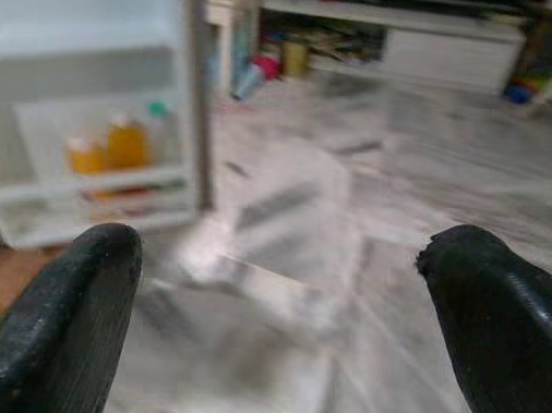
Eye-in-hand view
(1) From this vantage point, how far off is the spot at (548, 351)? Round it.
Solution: ~7 centimeters.
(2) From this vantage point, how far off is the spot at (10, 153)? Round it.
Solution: ~72 centimeters.
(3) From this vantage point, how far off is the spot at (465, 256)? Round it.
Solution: ~9 centimeters.
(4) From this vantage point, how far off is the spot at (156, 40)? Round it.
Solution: ~69 centimeters.
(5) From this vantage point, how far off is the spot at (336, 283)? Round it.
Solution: ~115 centimeters.
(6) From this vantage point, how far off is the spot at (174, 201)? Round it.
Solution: ~88 centimeters.
